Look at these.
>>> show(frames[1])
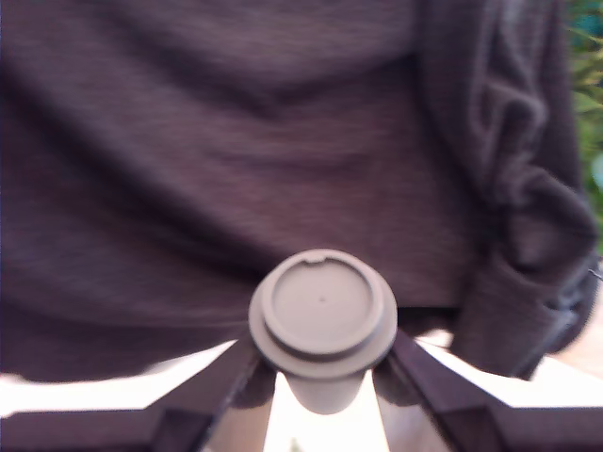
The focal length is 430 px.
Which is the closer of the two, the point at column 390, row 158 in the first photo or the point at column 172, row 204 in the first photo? The point at column 172, row 204 in the first photo
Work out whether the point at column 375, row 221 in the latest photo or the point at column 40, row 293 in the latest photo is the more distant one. The point at column 375, row 221 in the latest photo
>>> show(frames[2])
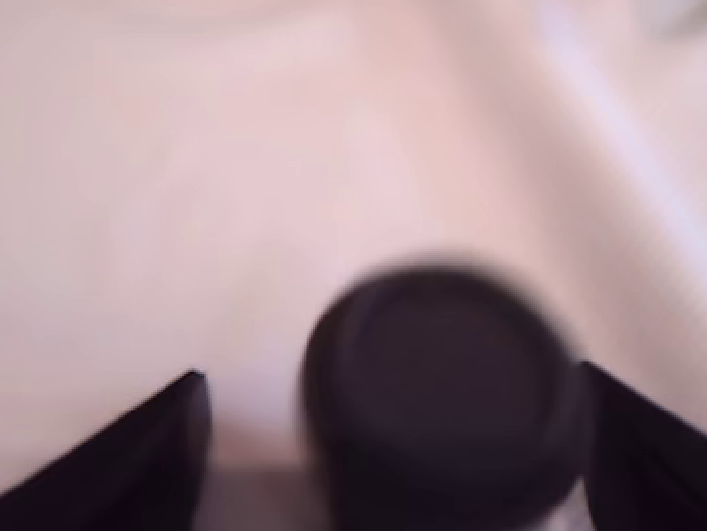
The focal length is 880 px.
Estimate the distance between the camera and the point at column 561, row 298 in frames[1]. About 36.6 centimeters
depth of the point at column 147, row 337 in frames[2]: About 15.2 centimeters
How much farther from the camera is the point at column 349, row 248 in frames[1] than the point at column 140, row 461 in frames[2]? 27.2 centimeters
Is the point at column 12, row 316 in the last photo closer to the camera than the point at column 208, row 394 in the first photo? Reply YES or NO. NO
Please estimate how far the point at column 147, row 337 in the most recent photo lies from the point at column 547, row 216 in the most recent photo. About 7.6 centimeters
